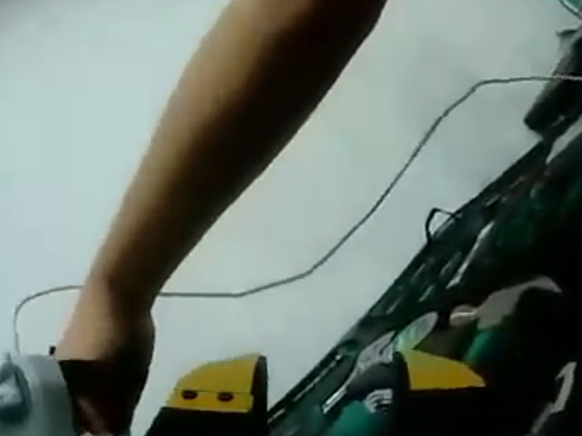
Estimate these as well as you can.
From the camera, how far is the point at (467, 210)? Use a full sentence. In this image, the depth of the point at (467, 210) is roughly 19.8 in.
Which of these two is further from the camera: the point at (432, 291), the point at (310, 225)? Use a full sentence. Of the pair the point at (432, 291) and the point at (310, 225), the one farther out is the point at (310, 225).
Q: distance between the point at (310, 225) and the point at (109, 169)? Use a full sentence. A straight line from the point at (310, 225) to the point at (109, 169) would be 17.4 in long.
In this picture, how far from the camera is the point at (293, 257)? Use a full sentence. From where the picture was taken, the point at (293, 257) is about 27.4 in away.
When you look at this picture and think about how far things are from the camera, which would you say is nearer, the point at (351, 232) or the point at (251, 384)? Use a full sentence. Between the point at (251, 384) and the point at (351, 232), the nearer to the camera turns out to be the point at (251, 384).
